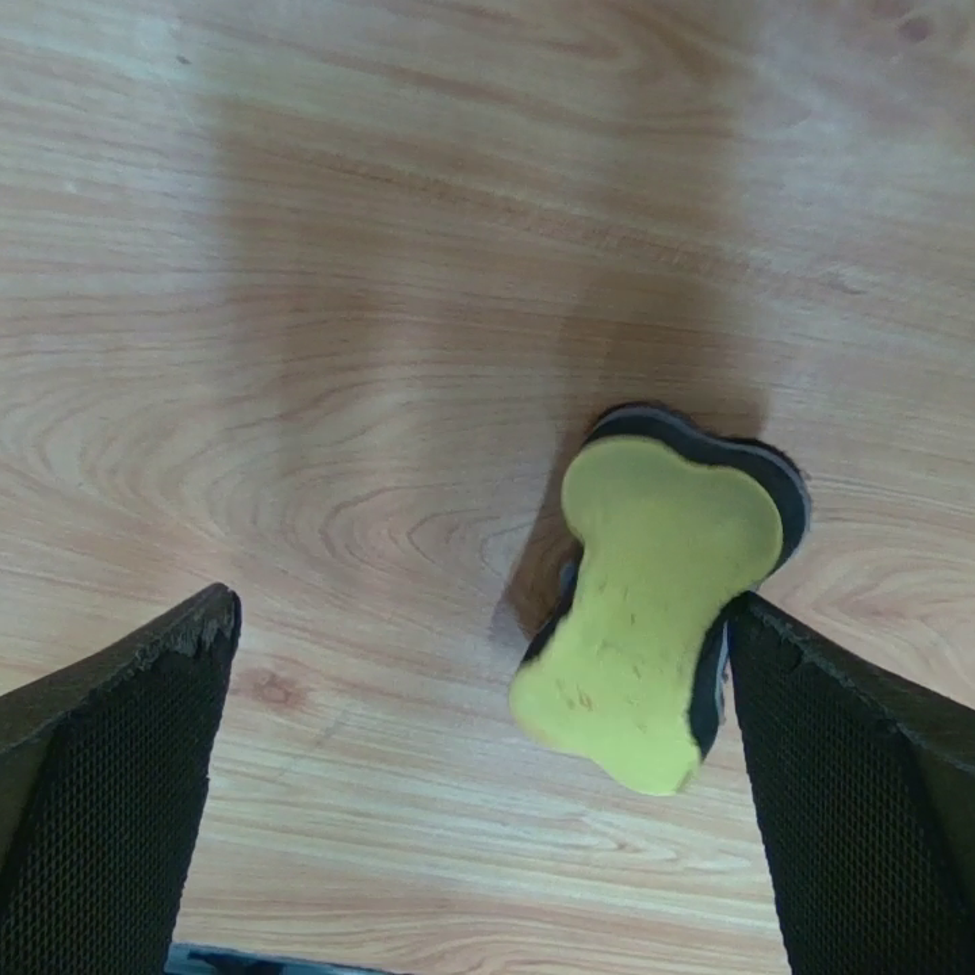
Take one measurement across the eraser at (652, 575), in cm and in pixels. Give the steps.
Real size ≈ 6.3 cm
Endpoints: (575, 754), (714, 435)
Apparent size = √((714 - 575)² + (754 - 435)²) = 348 px
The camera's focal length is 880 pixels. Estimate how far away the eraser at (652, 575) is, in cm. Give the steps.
Depth = focal length × real size / apparent size = 880 × 6.3 / 348 = 15.9 cm
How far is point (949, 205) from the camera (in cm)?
13.1
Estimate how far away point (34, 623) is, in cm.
18.3
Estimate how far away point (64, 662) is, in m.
0.19
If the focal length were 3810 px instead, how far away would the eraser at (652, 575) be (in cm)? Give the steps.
Depth = focal length × real size / apparent size = 3810 × 6.3 / 348 = 69.0 cm
